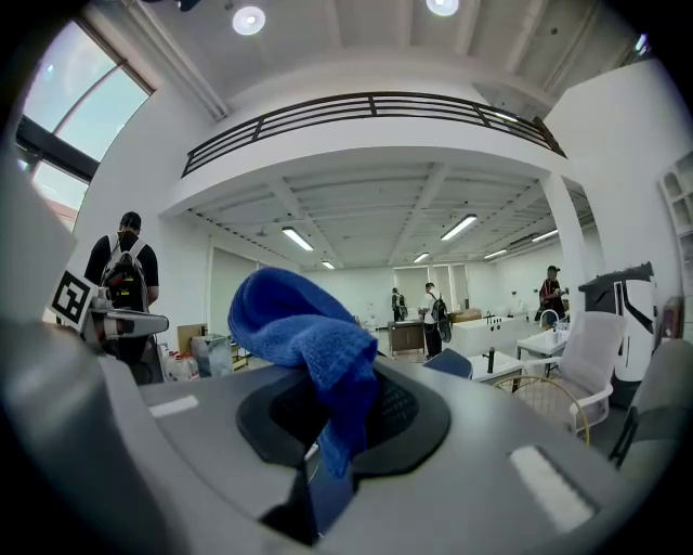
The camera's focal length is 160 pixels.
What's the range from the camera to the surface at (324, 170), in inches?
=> 70.2 inches
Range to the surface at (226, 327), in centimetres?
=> 311.7 centimetres
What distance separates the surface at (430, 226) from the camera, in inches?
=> 135.5 inches
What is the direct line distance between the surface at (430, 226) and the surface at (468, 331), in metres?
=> 2.517 metres
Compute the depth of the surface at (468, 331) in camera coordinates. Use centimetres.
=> 304.6 centimetres
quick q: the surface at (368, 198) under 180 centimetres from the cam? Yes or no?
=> no
